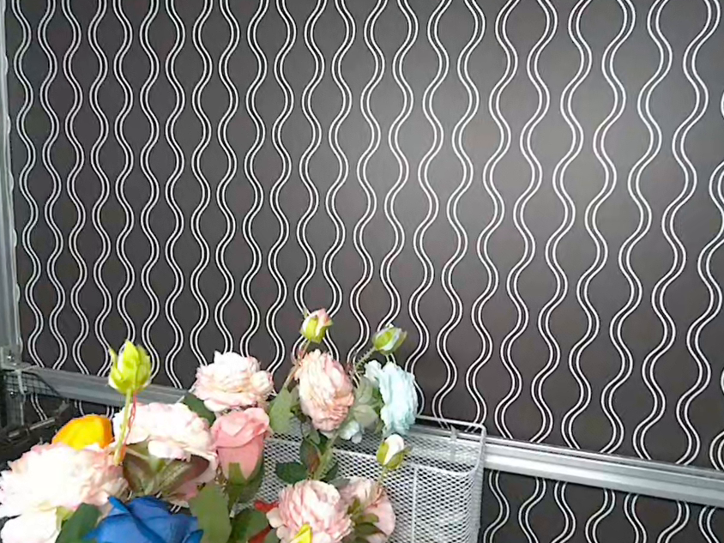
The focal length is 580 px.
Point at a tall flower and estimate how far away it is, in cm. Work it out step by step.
Location: (61, 476)
Opposite edges: (25, 453), (66, 516)
Apparent span = sqrt((66 - 25)**2 + (516 - 453)**2) = 75 px
Physical span ~ 4.5 cm
Distance = focal length * physical span / apparent span = 580 * 4.5 / 75 = 34.8 cm
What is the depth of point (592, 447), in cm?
70.3
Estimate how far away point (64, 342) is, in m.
0.909
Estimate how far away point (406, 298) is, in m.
0.752
